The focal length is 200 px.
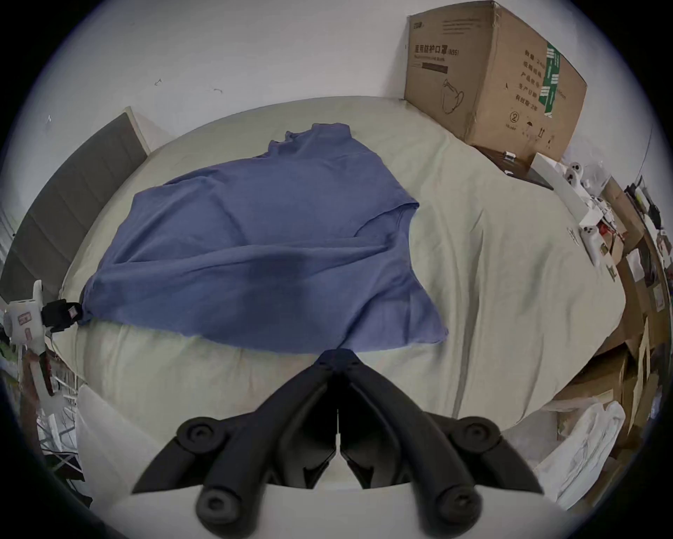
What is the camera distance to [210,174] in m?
0.350

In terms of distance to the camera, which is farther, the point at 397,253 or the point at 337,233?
the point at 337,233

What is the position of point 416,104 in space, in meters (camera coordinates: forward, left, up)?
(0.631, -0.351, 0.731)

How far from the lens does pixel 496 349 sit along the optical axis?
0.488 feet

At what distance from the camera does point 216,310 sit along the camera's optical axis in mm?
177

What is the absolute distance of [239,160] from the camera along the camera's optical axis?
0.366 meters

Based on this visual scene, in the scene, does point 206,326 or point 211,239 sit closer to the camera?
point 206,326

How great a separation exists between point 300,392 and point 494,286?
9.20 inches

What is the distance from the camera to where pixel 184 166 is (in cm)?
41.0

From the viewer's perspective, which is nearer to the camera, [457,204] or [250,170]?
[457,204]

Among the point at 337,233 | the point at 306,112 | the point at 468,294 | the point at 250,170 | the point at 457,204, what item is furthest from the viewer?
the point at 306,112

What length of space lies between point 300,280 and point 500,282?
233 millimetres

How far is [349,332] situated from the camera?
0.173m

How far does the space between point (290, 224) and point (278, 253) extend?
2.43 inches

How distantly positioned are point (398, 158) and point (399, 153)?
2.6 cm

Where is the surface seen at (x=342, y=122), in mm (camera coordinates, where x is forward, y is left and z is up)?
(455, -18, 407)

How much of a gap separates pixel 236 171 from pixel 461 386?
0.485m

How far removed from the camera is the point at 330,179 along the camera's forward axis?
0.296 metres

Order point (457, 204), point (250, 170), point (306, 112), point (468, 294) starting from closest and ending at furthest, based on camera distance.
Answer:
1. point (468, 294)
2. point (457, 204)
3. point (250, 170)
4. point (306, 112)

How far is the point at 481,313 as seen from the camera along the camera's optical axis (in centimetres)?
17.1

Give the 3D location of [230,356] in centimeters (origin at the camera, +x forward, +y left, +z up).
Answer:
(16.3, 10.2, -8.3)

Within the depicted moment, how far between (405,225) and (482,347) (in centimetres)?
16.8

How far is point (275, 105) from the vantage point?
69.5 centimetres
